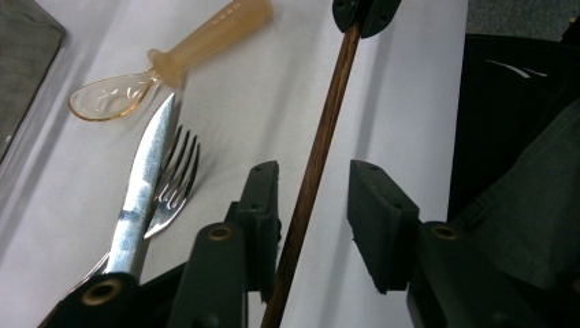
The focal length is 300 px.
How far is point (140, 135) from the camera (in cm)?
17.3
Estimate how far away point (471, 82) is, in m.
0.235
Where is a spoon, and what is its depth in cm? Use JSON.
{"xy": [107, 99], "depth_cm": 18.0}
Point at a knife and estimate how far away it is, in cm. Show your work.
Position in the image: (132, 222)
Edge pixels: (129, 180), (154, 187)
Span in pixels = sqrt((154 - 129)^2 + (187 - 180)^2) = 26 px
True span: about 1.4 cm
Distance = focal length * true span / span in pixels = 300 * 1.4 / 26 = 16.2 cm
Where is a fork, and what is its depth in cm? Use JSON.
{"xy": [175, 181], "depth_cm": 16.2}
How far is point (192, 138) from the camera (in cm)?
16.9
